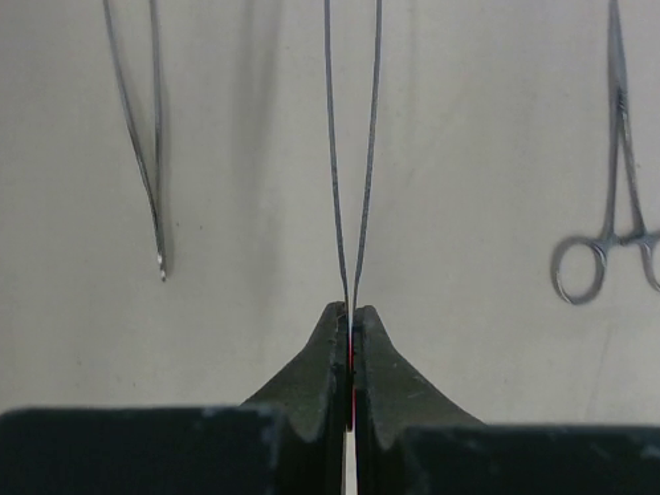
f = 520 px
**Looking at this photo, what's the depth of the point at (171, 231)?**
19 cm

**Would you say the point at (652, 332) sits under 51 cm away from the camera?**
yep

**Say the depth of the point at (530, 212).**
21 cm

